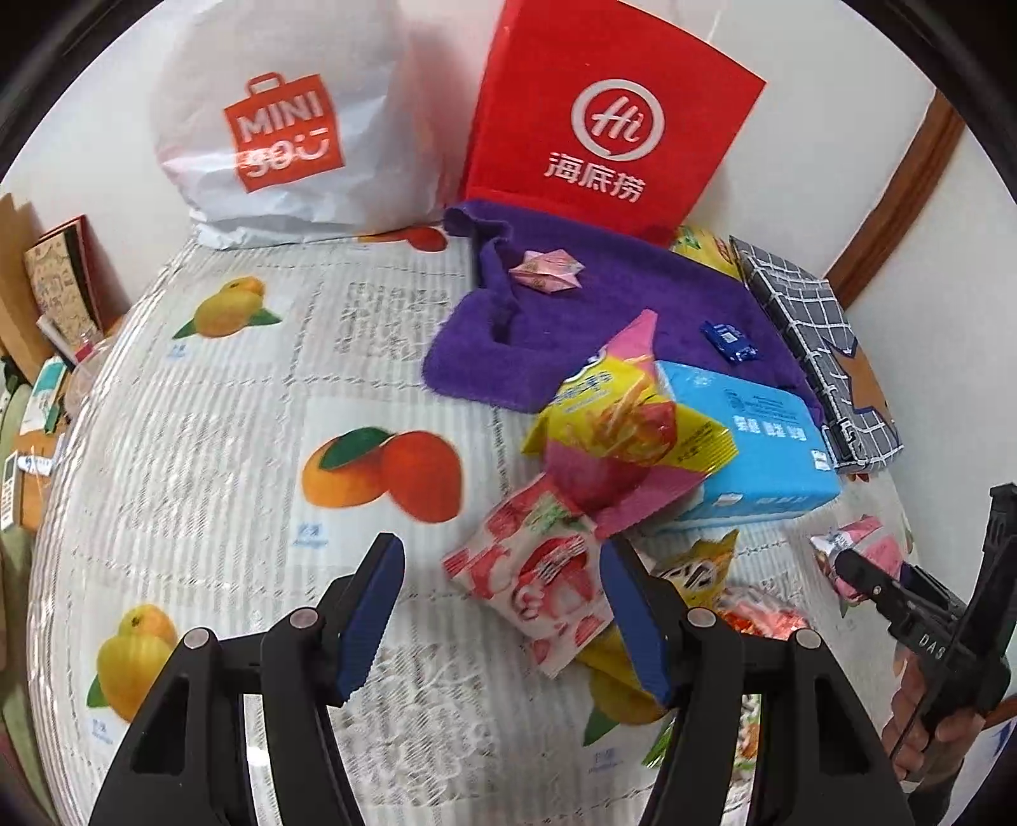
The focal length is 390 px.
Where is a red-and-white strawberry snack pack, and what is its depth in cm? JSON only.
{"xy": [534, 579], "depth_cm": 15.9}
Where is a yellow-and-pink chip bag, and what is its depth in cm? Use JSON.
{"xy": [623, 433], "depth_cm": 15.8}
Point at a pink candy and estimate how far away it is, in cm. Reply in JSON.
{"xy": [546, 270], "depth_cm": 28.0}
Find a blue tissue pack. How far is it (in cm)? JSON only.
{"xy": [750, 445], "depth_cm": 18.4}
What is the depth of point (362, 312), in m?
0.25
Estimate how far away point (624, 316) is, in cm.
31.5
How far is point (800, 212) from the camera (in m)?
0.40
